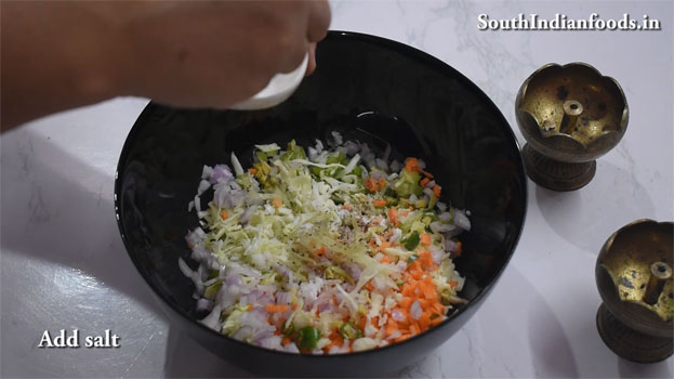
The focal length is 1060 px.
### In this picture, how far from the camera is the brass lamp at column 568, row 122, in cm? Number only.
60.0

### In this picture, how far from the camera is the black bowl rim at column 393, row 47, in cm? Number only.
59.3

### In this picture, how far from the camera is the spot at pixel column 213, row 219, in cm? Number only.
58.5

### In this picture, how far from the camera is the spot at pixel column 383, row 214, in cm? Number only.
58.6

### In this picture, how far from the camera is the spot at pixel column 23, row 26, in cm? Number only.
42.6

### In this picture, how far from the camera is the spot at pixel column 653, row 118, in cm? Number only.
65.9

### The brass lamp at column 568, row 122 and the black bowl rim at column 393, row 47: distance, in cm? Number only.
10.8

